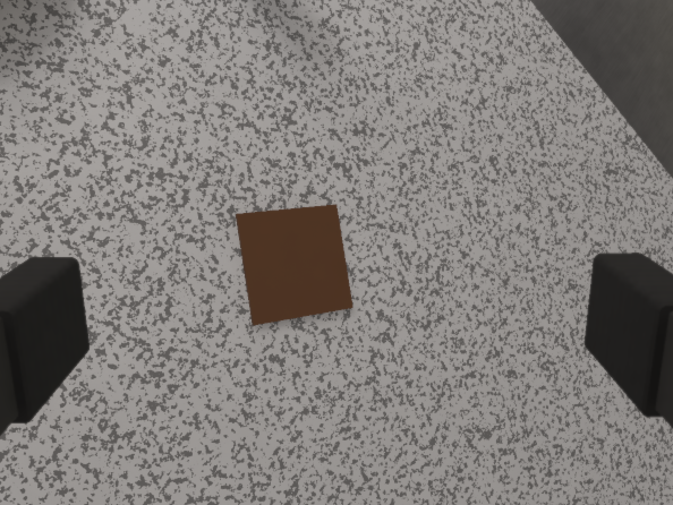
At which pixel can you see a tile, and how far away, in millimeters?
(294, 263), 425 millimeters

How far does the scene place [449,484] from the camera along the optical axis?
1.509 feet

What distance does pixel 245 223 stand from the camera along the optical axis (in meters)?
0.414

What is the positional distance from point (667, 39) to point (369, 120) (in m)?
1.743

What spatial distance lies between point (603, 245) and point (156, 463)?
1.267 feet

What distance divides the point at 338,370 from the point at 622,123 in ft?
1.124

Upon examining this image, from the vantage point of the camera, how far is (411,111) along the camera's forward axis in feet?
1.582

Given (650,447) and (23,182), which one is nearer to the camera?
(23,182)

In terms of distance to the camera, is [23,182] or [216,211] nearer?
[23,182]

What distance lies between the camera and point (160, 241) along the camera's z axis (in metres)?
0.393

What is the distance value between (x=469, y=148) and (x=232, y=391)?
0.817 feet

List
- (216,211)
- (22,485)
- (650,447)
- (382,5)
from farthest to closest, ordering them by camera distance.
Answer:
(650,447) → (382,5) → (216,211) → (22,485)

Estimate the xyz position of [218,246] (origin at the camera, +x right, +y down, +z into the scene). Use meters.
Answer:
(-0.072, -0.004, 0.408)

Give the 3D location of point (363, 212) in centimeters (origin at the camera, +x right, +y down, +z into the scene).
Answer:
(1.8, -2.7, 45.5)

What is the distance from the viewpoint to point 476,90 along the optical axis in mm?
511

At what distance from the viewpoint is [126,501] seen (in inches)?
14.49

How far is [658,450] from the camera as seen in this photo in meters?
0.553

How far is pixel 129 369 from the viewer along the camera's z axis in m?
0.377
